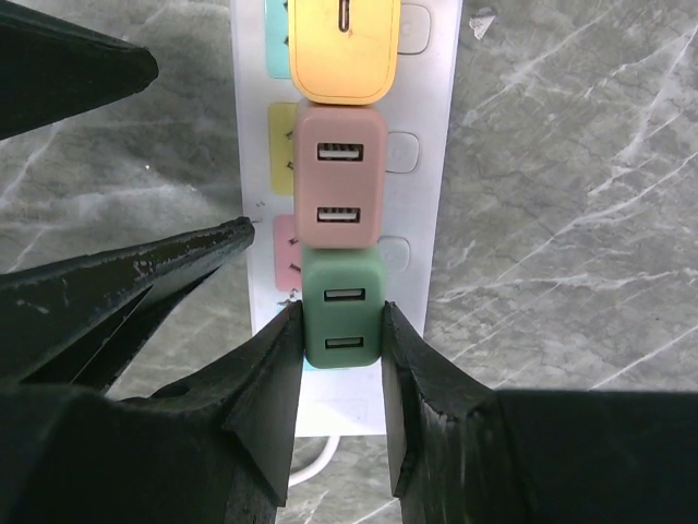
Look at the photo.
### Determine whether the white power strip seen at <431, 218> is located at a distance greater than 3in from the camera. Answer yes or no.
Yes

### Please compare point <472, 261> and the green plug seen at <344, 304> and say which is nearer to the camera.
the green plug seen at <344, 304>

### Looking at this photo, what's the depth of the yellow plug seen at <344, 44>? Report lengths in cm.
I'd say 10.8cm.

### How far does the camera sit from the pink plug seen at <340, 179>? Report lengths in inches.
Looks like 4.7in.

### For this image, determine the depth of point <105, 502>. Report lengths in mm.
38mm or so.

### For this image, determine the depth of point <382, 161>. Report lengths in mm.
About 119mm.

